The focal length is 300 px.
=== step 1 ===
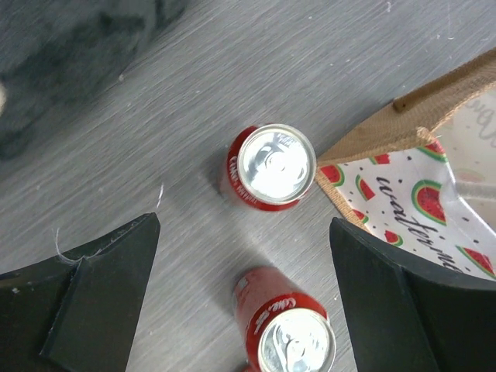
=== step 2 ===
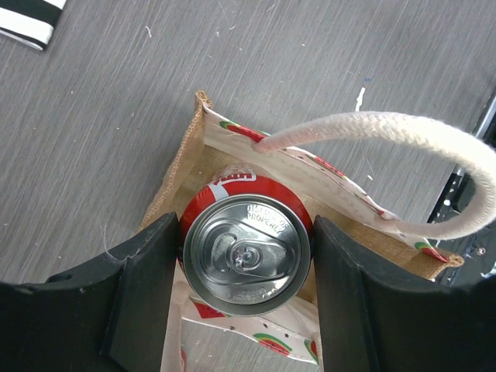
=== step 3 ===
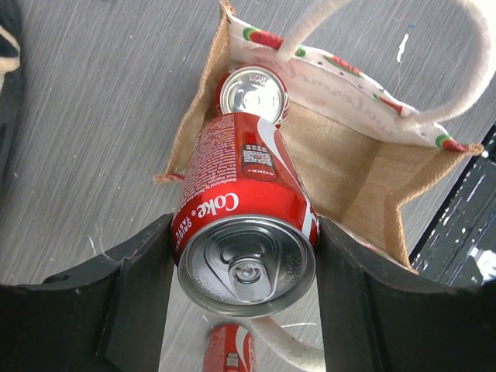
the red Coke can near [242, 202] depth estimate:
110 mm
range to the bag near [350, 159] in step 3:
374 mm
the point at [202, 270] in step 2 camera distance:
128 mm
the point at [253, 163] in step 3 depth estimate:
128 mm
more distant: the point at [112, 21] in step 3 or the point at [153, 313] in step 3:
the point at [112, 21] in step 3
